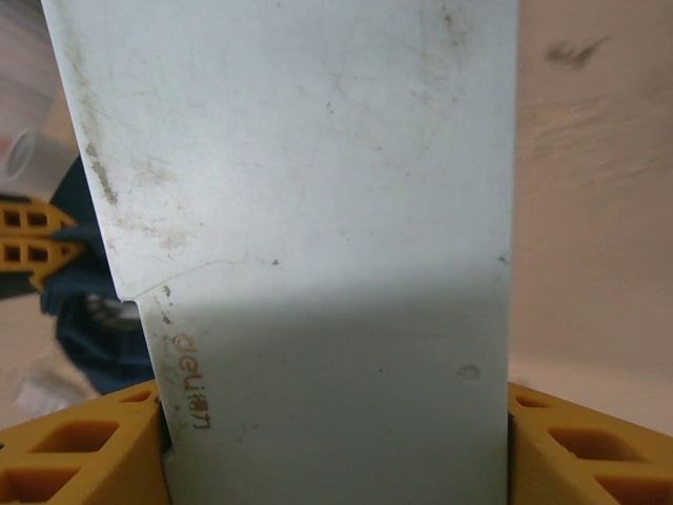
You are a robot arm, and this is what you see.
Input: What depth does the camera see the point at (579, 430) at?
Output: 70 mm
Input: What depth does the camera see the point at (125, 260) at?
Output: 64 mm
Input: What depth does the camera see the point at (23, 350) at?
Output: 546 mm
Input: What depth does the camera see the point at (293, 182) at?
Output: 60 mm
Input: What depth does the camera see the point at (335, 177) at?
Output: 60 mm
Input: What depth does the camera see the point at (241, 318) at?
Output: 65 mm
